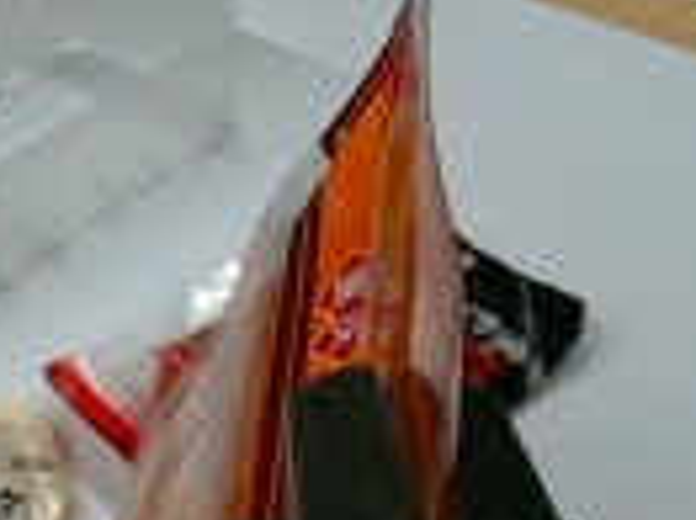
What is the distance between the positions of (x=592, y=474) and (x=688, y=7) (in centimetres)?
31.2

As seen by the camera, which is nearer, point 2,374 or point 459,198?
point 2,374

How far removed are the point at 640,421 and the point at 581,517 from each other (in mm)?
42

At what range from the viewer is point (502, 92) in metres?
0.51

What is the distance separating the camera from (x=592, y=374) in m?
0.38

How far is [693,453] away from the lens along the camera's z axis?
34.9cm

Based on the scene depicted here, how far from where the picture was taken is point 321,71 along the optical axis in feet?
1.78

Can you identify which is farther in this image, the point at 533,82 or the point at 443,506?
the point at 533,82

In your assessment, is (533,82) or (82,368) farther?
(533,82)

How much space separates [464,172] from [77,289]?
0.525 ft

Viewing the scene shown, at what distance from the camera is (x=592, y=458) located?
0.35 metres

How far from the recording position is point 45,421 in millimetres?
371

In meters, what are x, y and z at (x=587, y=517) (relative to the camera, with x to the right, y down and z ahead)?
(0.069, 0.075, 0.335)

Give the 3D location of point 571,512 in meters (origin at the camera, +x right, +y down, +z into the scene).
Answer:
(0.065, 0.074, 0.336)

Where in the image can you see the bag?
(369, 241)

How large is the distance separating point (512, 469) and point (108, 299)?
36.0cm

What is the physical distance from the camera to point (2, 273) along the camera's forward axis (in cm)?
44.4

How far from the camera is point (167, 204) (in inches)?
18.78
